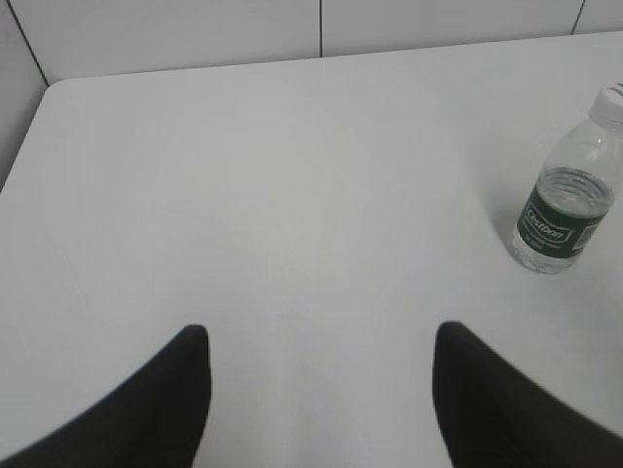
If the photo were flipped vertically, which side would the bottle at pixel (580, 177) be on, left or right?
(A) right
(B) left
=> (A)
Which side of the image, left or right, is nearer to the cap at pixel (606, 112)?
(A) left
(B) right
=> (B)
